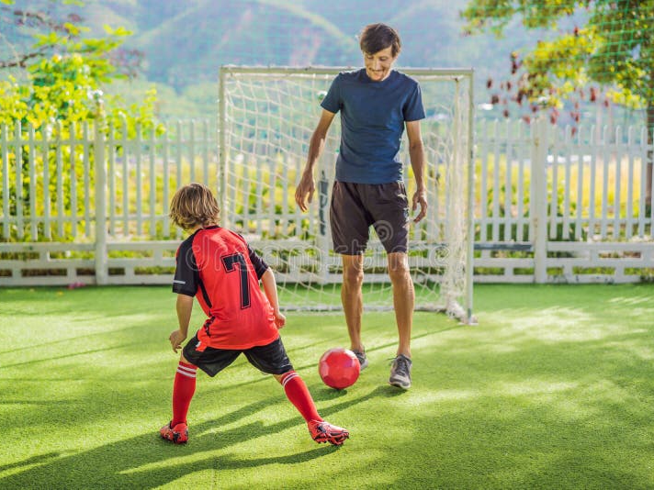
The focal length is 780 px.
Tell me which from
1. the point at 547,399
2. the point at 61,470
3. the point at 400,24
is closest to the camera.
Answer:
the point at 61,470

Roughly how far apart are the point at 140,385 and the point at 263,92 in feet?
9.48

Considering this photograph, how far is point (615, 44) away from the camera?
986 cm

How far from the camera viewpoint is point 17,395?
11.6ft

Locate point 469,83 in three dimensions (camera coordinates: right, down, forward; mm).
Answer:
(953, -1076, 5187)

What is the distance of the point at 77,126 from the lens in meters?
8.09

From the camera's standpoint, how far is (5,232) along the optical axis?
7.15 meters

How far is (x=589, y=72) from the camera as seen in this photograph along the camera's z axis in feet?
34.2

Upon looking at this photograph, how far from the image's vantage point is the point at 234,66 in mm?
5103

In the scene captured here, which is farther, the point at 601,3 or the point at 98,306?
the point at 601,3

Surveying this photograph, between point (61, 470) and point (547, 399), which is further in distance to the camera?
point (547, 399)

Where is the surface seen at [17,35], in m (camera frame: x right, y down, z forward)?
(-4.34, -2.94, 10.88)

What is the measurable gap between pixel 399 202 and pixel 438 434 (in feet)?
4.20

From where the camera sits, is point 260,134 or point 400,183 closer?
point 400,183

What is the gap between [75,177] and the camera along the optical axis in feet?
23.6

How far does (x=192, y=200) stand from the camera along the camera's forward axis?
285 cm

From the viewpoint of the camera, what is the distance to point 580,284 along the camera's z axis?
289 inches

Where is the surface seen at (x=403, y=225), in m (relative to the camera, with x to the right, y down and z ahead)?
(0.38, -0.10, 3.88)

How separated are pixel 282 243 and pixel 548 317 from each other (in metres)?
2.50

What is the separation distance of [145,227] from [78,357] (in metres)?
4.83

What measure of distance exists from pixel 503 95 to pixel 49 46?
276 inches

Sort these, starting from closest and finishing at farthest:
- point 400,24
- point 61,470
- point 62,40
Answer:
point 61,470
point 62,40
point 400,24

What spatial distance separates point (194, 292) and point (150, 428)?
2.23ft
